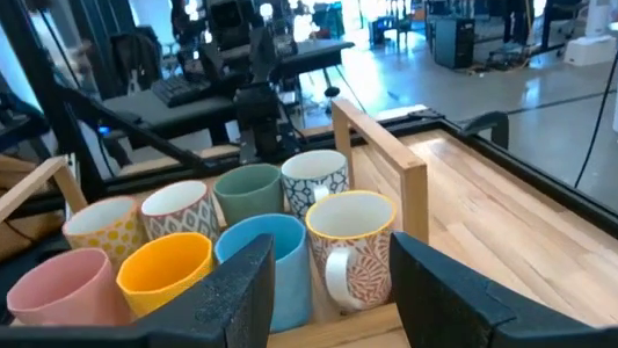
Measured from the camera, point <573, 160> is 99.4 in away.
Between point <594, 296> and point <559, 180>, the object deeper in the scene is point <559, 180>.
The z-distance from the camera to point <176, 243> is 15.4 in.
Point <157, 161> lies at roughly 36.4 in from the camera.
